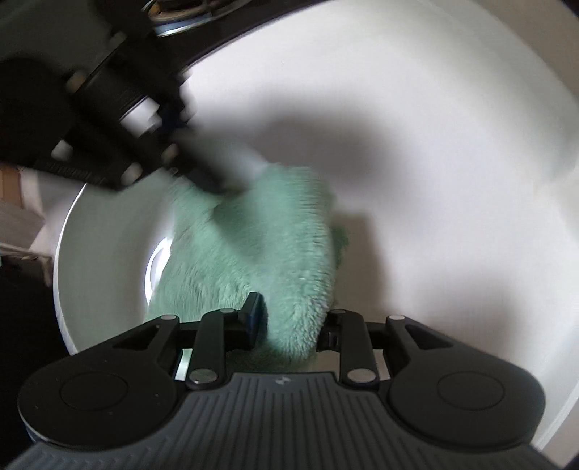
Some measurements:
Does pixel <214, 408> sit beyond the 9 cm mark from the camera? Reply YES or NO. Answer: NO
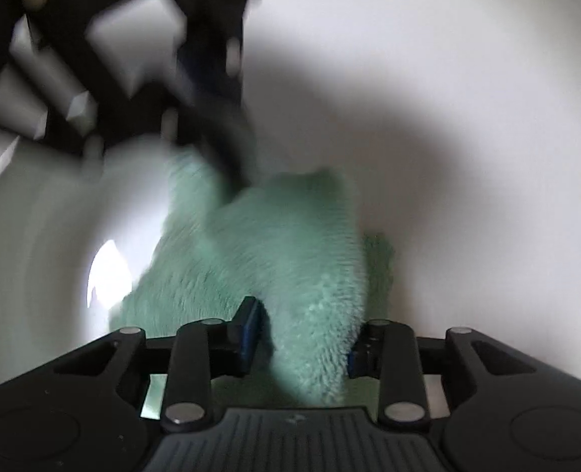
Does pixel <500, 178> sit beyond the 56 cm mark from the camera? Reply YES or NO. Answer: NO
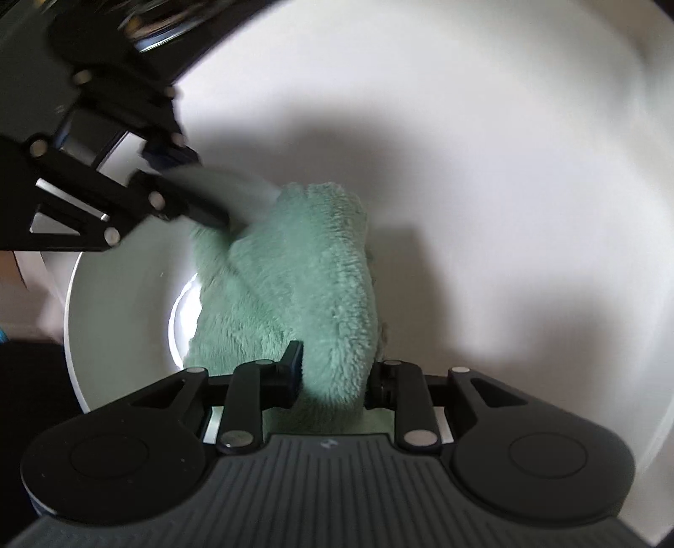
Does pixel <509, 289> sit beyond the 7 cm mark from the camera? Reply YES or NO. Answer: YES
